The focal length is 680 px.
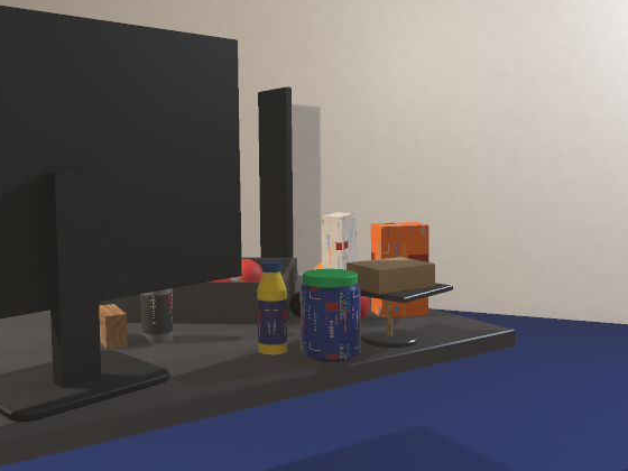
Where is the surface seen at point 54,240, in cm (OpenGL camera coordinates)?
(-32.3, -0.7, -82.2)

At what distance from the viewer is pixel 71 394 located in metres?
0.817

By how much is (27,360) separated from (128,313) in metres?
0.248

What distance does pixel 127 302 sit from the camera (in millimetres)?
1210

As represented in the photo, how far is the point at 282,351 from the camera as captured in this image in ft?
3.371

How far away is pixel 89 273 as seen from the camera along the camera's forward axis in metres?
0.854

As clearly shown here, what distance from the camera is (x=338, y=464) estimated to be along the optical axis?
2.120m

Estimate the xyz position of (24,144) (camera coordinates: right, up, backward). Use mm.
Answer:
(-355, 112, -802)

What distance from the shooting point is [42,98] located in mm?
815

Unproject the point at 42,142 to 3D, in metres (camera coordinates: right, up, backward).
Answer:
(-0.339, 0.115, -0.820)

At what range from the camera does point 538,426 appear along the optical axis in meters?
2.438

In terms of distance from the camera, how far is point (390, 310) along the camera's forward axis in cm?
109.6

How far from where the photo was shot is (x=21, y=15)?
2.583 ft
